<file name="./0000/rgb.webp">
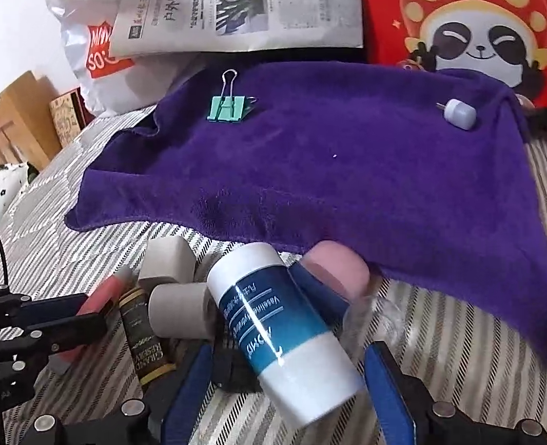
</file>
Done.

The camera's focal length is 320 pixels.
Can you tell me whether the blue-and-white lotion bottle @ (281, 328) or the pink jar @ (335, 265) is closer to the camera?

the blue-and-white lotion bottle

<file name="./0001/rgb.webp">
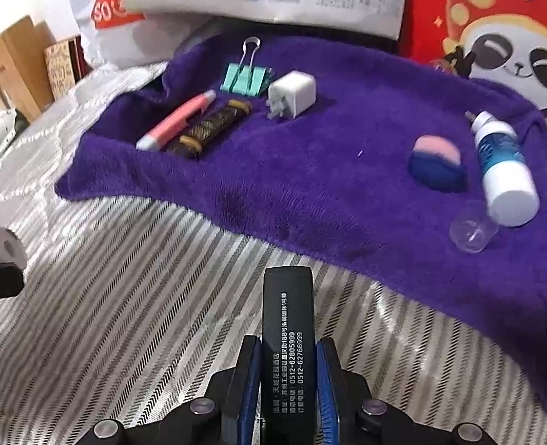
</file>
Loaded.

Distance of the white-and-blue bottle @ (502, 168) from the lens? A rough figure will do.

roughly 159 mm

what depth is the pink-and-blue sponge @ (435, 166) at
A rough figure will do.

roughly 185 mm

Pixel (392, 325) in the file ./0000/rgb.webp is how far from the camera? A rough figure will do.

roughly 139 mm

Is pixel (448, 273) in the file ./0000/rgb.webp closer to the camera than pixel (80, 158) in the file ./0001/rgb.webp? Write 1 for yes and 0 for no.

1

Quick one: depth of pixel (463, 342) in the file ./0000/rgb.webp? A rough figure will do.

roughly 122 mm

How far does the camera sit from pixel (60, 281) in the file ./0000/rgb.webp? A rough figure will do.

roughly 212 mm

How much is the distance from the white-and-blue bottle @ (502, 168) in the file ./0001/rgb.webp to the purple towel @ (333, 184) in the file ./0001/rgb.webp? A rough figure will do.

roughly 112 mm

